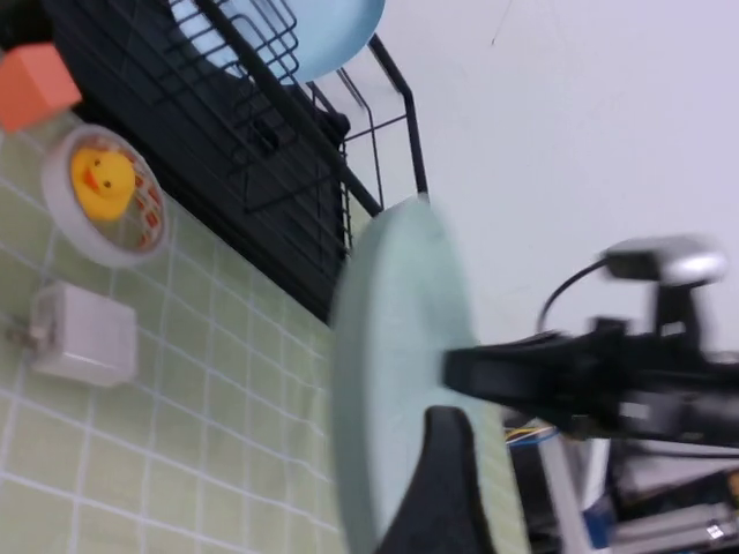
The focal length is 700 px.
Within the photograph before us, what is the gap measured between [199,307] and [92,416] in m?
0.157

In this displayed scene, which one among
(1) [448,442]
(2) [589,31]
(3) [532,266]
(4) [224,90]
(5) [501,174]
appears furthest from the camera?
(3) [532,266]

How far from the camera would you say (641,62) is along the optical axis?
841mm

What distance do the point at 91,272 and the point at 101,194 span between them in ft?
0.173

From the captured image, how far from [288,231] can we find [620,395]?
0.418m

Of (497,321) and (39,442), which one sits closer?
(39,442)

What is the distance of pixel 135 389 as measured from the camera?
0.485 meters

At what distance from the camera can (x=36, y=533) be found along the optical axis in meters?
0.375

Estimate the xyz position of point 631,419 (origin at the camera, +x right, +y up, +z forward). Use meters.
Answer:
(0.147, -0.074, 0.390)

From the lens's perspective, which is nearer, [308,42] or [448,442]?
[448,442]

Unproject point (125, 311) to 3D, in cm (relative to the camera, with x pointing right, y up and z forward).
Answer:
(-15.1, -1.5, 43.9)

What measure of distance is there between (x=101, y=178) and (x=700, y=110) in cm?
76.1

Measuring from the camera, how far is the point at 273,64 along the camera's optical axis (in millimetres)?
678

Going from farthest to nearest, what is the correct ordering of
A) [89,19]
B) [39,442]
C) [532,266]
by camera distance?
[532,266]
[89,19]
[39,442]

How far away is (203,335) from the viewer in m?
0.576

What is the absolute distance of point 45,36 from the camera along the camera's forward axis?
1.506ft

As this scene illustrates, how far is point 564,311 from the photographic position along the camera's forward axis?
1.165 m

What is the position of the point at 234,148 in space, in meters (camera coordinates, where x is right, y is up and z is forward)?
(-0.124, 0.132, 0.663)

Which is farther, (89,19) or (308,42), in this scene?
(308,42)

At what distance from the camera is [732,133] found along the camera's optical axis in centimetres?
92.9

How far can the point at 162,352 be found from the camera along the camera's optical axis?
1.720ft

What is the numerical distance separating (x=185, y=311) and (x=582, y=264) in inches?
28.80

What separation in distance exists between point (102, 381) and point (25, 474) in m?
0.069
